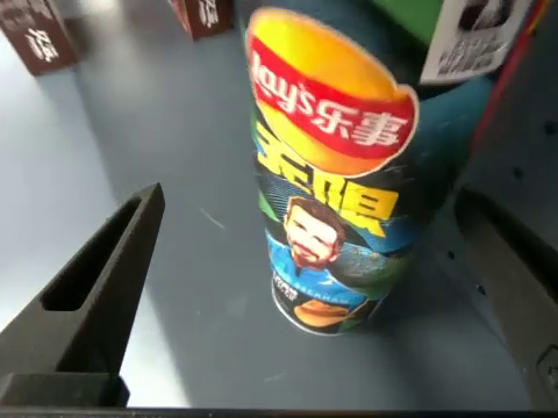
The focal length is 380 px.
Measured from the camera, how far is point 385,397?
209mm

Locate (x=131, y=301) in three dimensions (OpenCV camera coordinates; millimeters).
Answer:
(-37, 23, 96)

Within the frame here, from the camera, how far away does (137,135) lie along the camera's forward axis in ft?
1.06

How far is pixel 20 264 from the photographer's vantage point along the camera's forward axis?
26.3 cm

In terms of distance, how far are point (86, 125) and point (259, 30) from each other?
0.971 ft

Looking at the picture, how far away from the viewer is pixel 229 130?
1.062ft

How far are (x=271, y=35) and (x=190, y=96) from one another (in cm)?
28.4

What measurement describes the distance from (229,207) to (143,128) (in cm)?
11.1

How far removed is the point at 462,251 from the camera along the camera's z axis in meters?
0.23

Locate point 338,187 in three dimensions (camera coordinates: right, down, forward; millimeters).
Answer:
(17, -6, 105)

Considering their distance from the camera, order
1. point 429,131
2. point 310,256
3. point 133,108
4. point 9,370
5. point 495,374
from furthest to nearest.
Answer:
point 133,108
point 495,374
point 310,256
point 429,131
point 9,370

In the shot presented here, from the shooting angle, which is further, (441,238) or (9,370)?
(441,238)

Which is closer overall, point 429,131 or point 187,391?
point 429,131

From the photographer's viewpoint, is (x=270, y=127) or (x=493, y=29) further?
(x=270, y=127)

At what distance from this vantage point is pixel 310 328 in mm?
216

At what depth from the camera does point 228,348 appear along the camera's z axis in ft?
0.75

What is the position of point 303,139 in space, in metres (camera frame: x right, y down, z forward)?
(0.006, -0.018, 0.097)

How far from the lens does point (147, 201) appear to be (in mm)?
108

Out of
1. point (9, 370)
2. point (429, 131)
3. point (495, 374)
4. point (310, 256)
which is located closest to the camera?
point (9, 370)

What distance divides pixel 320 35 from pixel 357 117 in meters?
0.02

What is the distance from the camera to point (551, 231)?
0.15 meters

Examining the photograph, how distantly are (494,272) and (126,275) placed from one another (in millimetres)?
94
